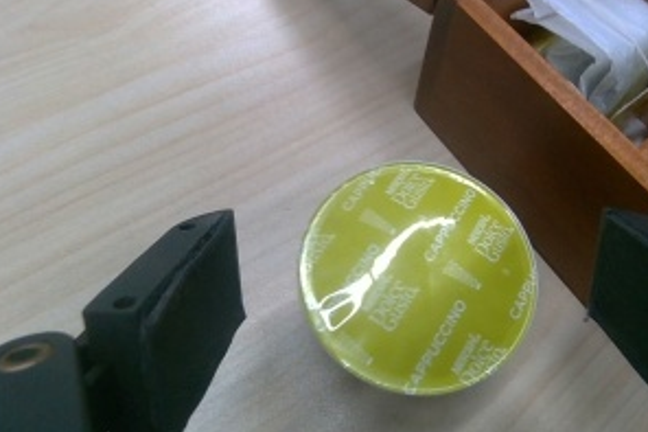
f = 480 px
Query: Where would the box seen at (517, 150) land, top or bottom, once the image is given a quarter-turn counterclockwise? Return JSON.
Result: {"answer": "top"}
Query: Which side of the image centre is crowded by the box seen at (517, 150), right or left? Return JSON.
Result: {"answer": "right"}
